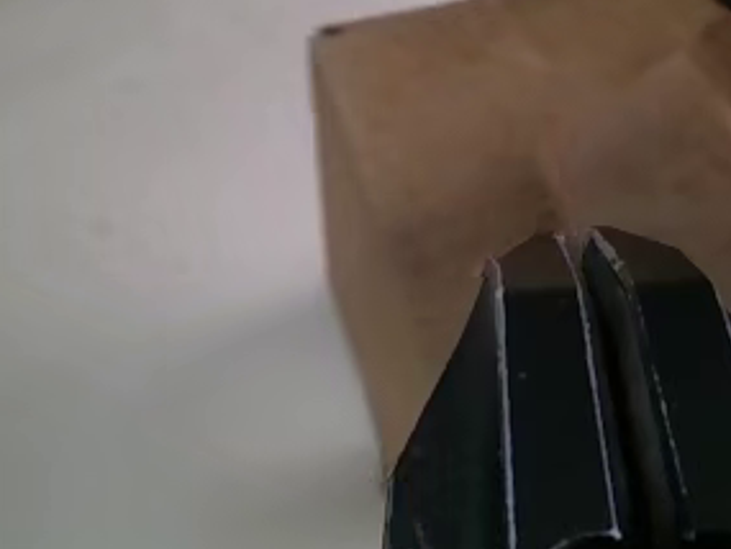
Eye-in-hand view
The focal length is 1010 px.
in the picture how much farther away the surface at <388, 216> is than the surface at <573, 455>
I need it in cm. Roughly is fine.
about 5 centimetres
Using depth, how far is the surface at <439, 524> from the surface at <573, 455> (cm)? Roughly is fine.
about 1 centimetre
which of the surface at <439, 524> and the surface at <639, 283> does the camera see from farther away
the surface at <639, 283>
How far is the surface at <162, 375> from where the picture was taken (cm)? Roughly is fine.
about 16 centimetres
